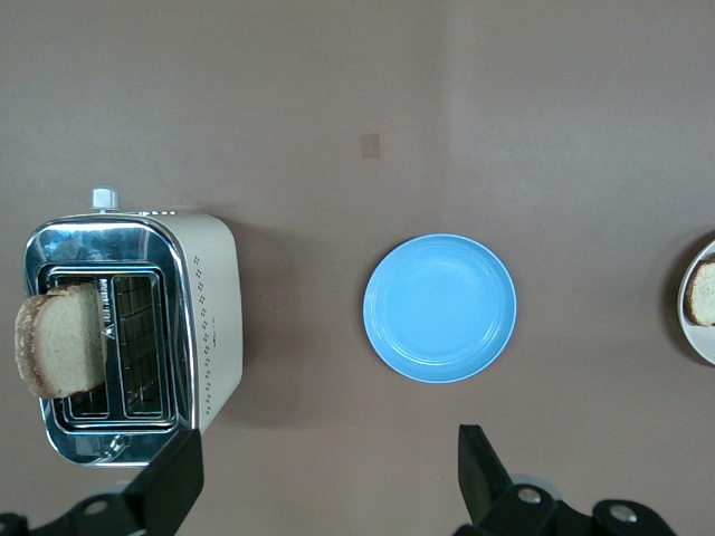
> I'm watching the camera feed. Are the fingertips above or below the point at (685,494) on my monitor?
above
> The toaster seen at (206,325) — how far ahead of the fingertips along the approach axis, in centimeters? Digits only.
27.4
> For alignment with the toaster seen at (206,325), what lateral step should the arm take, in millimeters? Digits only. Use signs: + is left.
148
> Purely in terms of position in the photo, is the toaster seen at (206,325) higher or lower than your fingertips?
higher
